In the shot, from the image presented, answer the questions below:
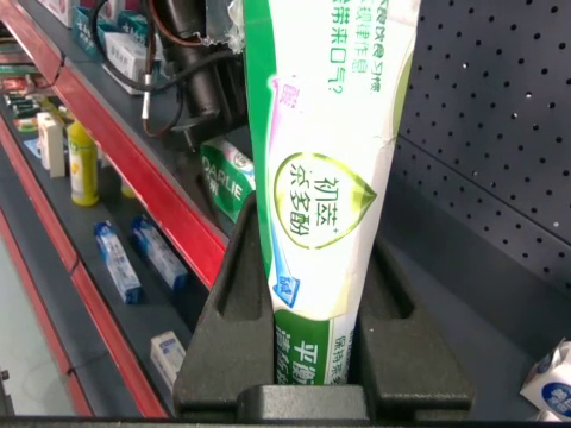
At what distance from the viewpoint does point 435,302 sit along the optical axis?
387mm

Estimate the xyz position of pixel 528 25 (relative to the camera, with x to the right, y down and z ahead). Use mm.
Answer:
(236, -183, 379)

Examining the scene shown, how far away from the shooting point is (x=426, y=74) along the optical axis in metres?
0.462

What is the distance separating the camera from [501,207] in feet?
1.473

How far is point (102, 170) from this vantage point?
92.1cm

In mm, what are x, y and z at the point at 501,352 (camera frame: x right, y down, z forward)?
(196, 126, 355)

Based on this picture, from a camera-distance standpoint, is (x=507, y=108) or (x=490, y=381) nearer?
(x=490, y=381)

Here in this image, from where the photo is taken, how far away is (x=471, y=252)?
453 millimetres

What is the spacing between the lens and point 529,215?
0.430 m

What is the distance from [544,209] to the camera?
41.8 centimetres

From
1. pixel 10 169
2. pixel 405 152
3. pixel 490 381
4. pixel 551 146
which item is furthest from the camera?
pixel 10 169

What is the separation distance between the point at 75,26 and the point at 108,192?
443 millimetres

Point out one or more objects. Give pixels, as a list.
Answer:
- pack (325,142)

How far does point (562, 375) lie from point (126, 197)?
0.900 meters

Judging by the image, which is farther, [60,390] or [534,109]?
[60,390]

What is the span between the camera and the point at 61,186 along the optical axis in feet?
3.067

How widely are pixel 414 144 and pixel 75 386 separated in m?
1.045

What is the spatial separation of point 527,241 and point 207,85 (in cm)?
38.3
